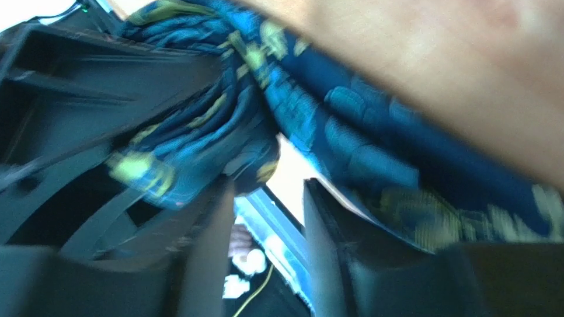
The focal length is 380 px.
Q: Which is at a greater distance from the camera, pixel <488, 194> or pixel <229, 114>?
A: pixel <229, 114>
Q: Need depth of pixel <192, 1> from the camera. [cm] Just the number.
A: 13.9
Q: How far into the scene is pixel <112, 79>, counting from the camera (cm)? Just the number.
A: 14.1
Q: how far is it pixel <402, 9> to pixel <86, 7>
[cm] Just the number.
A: 54.7
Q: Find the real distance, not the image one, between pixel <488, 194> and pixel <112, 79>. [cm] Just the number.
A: 13.0
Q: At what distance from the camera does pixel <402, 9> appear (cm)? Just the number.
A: 6.7
